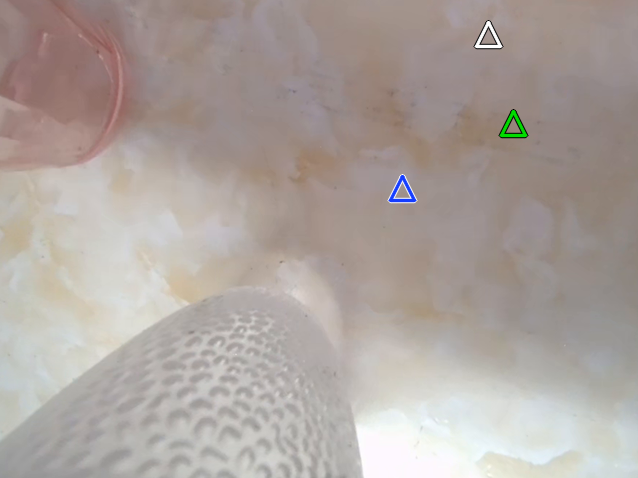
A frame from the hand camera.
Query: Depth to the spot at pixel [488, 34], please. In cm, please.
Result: 15.0 centimetres
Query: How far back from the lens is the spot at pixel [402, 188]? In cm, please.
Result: 15.9 centimetres
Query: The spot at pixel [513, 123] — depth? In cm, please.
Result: 14.9 centimetres
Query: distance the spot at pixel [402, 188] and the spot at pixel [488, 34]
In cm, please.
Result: 5.3 centimetres
